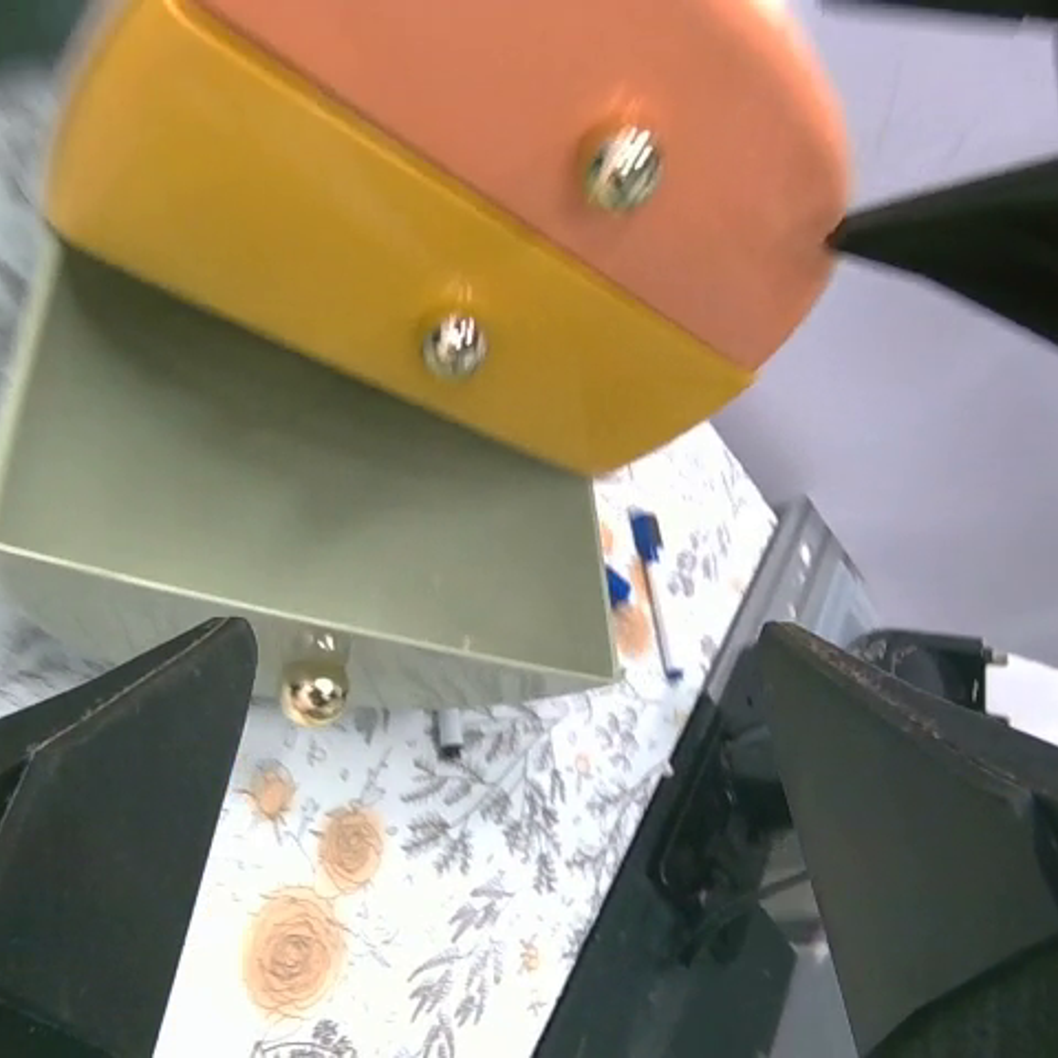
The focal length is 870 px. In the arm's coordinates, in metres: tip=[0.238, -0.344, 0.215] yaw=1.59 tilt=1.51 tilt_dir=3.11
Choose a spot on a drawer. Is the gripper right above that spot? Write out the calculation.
Drawer: at (208, 170)
Where the gripper would land: (96, 855)
Offset right in the image ≈ -0.061 m, after correcting for the viewing angle (in raw pixels, the point is right of the landing spot)
Offset up in the image ≈ 0.131 m
Image right, in the arm's axes = (cos(yaw), sin(yaw)) = (cos(1.59), sin(1.59)) = (-0.019, 1.000)
Image up, in the arm's axes = (-sin(yaw), cos(yaw)) = (-1.000, -0.019)
Move = offset right * image right + offset up * image up = -0.061 * (-0.019, 1.000) + 0.131 * (-1.000, -0.019) = (-0.130, -0.063) m
New position = tip + move = (0.238, -0.344) + (-0.130, -0.063) = (0.108, -0.407) m
Distance to move = sqrt((-0.130)^2 + (-0.063)^2) = 0.144 m
Lined up (within 0.02 m)? 0.144 >= 0.02, so no
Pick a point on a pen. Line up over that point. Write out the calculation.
Pen: at (644, 523)
Where the gripper would land: (96, 855)
Offset right in the image ≈ 0.259 m
Offset up in the image ≈ 0.241 m
Image right, in the arm's axes = (cos(yaw), sin(yaw)) = (cos(1.59), sin(1.59)) = (-0.019, 1.000)
Image up, in the arm's axes = (-sin(yaw), cos(yaw)) = (-1.000, -0.019)
Move = offset right * image right + offset up * image up = 0.259 * (-0.019, 1.000) + 0.241 * (-1.000, -0.019) = (-0.246, 0.254) m
New position = tip + move = (0.238, -0.344) + (-0.246, 0.254) = (-0.008, -0.090) m
Distance to move = sqrt((-0.246)^2 + 0.254^2) = 0.354 m
Lined up already (within 0.02 m)? 0.354 >= 0.02, so no
